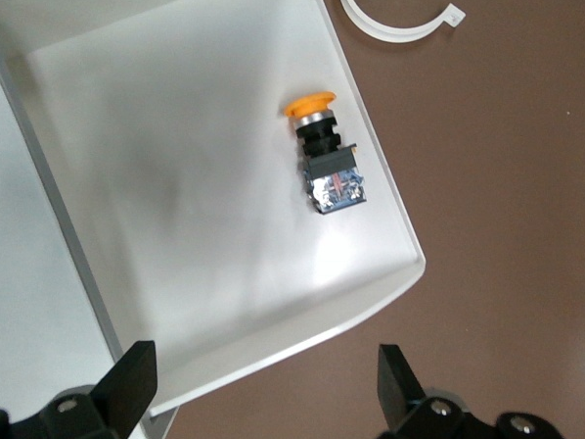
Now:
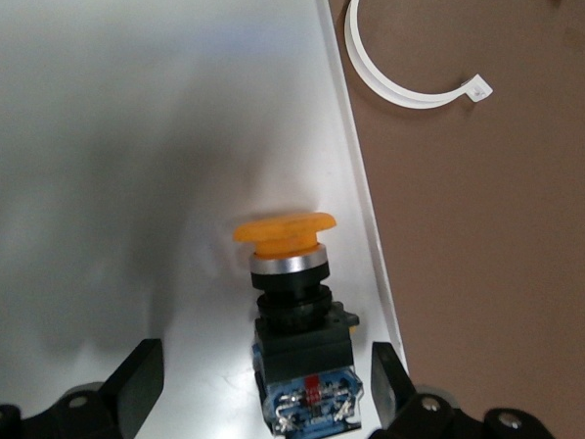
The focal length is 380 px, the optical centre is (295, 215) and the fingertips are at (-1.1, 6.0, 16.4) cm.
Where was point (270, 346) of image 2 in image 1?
[311, 161]
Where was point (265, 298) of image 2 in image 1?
[304, 141]
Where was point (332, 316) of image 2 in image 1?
[341, 146]
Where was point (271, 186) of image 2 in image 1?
[299, 88]
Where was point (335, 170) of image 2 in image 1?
[334, 75]
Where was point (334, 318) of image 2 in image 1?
[342, 147]
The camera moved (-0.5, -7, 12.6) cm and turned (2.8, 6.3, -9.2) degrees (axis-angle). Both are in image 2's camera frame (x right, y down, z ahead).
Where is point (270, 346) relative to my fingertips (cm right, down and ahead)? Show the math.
In image 1: (311, 161)
Lens distortion: small
Without the rotation = (311, 161) rotated by (-2.8, -6.3, 9.2) degrees = (276, 180)
Parallax in y = 180 - 346 = -166 px
Pixels from centre = 180 - 215 = -35 px
Depth = (focal length * move down - pixels from centre * move ahead) / parallax = (380 * (-7) - (-35) * 12.6) / (-166) = (-2660 - (-441)) / (-166) = -2219 / (-166) = 13.4 cm
Right of the camera = (x - centre x) * depth / focal length = (270 - 295) * 13.4 / 380 = -0.9 cm
Down from the camera = (y - centre y) * depth / focal length = (346 - 215) * 13.4 / 380 = 4.6 cm
Offset = (right, down, depth) - fingertips = (-0.9, 4.6, 13.4) - (-1.1, 6.0, 16.4) = (0.2, -1.4, -3.0) cm
Between the fingers? maybe
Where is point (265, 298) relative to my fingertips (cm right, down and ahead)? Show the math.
In image 1: (304, 141)
Lens distortion: small
Without the rotation = (304, 141) rotated by (-2.8, -6.3, 9.2) degrees = (273, 159)
Parallax in y = 159 - 298 = -139 px
Pixels from centre = 159 - 215 = -56 px
Depth = (focal length * move down - pixels from centre * move ahead) / parallax = (380 * (-7) - (-56) * 12.6) / (-139) = (-2660 - (-705.6)) / (-139) = -1954.4 / (-139) = 14.1 cm
Right of the camera = (x - centre x) * depth / focal length = (265 - 295) * 14.1 / 380 = -1.1 cm
Down from the camera = (y - centre y) * depth / focal length = (298 - 215) * 14.1 / 380 = 3.1 cm
Offset = (right, down, depth) - fingertips = (-1.1, 3.1, 14.1) - (-1.1, 6.0, 16.4) = (0.0, -2.9, -2.3) cm
Between the fingers? no
